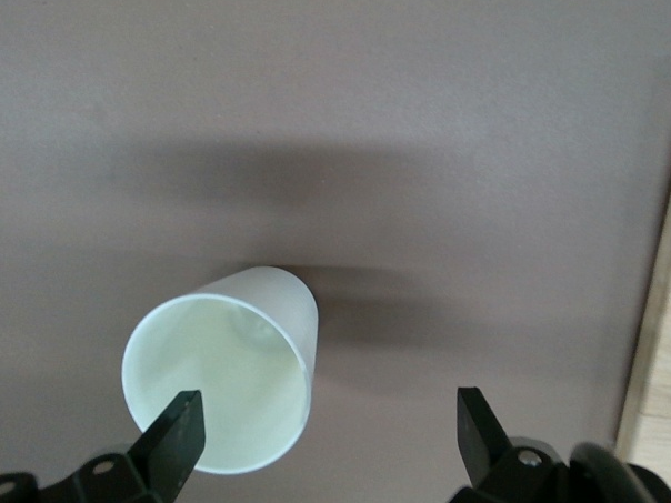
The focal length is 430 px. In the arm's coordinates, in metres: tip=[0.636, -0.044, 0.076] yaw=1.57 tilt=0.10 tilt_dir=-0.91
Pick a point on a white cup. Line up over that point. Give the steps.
White cup: at (233, 341)
Where the gripper would land: (348, 320)
Offset right in the picture ≈ -0.064 m
Offset up in the picture ≈ -0.011 m
Picture right, in the arm's axes = (cos(yaw), sin(yaw)) = (cos(1.57), sin(1.57)) = (0.001, 1.000)
Picture up, in the arm's axes = (-sin(yaw), cos(yaw)) = (-1.000, 0.001)
Move = offset right × picture right + offset up × picture up = -0.064 × (0.001, 1.000) + (-0.011) × (-1.000, 0.001) = (0.011, -0.064) m
New position = tip + move = (0.636, -0.044) + (0.011, -0.064) = (0.647, -0.108) m
Distance to move = √(0.011² + (-0.064)²) = 0.065 m
Already lined up (within 0.02 m)? 0.065 ≥ 0.02, so no
